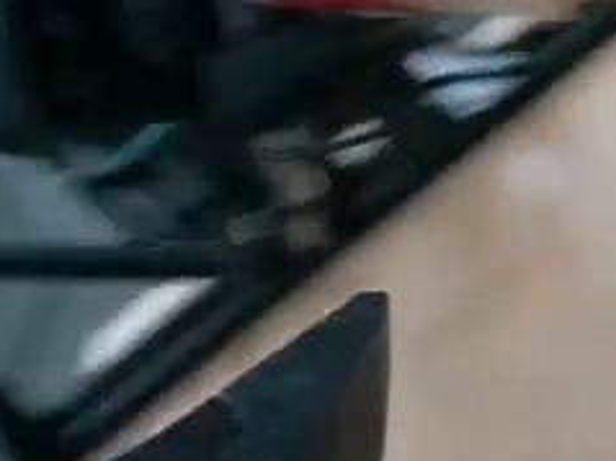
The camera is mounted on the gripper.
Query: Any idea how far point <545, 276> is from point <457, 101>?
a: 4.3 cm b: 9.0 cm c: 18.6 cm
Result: c: 18.6 cm
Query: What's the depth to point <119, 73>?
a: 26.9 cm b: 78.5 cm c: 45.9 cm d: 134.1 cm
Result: a: 26.9 cm
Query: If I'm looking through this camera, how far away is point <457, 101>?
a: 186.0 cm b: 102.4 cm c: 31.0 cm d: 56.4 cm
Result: d: 56.4 cm
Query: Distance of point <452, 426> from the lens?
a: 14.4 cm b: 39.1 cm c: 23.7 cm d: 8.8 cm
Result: b: 39.1 cm
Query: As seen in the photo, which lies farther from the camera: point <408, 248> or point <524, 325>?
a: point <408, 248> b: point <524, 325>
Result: a: point <408, 248>
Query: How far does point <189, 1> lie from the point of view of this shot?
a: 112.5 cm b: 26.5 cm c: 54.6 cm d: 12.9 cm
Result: b: 26.5 cm
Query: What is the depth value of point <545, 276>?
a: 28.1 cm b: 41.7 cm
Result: b: 41.7 cm
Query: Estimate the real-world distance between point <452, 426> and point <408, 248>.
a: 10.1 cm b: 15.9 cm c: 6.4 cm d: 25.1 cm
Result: b: 15.9 cm
